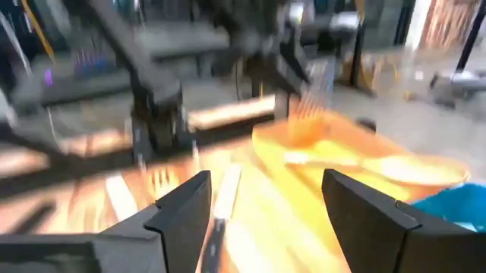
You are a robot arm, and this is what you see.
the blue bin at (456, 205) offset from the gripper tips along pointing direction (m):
0.171
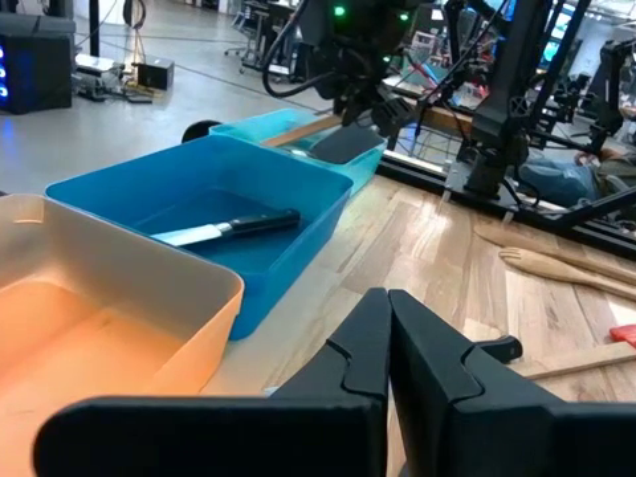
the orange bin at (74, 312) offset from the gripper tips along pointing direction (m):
0.174
